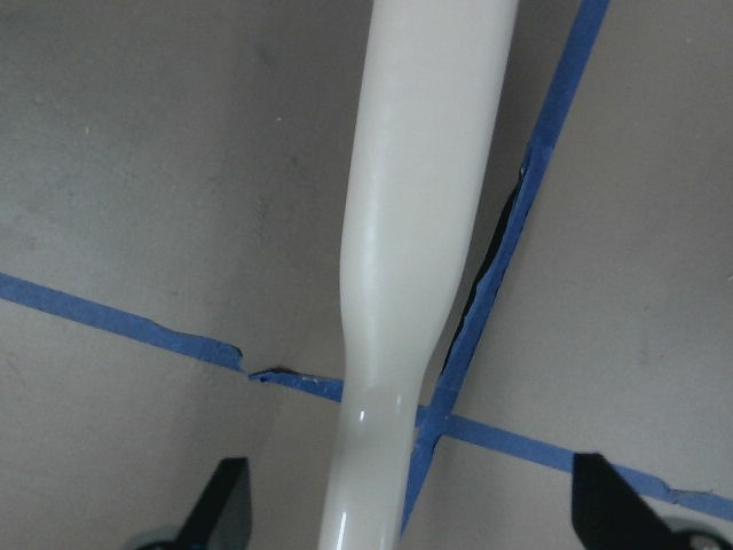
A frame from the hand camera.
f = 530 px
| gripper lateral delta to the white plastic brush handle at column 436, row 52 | right: 0.3 inches |
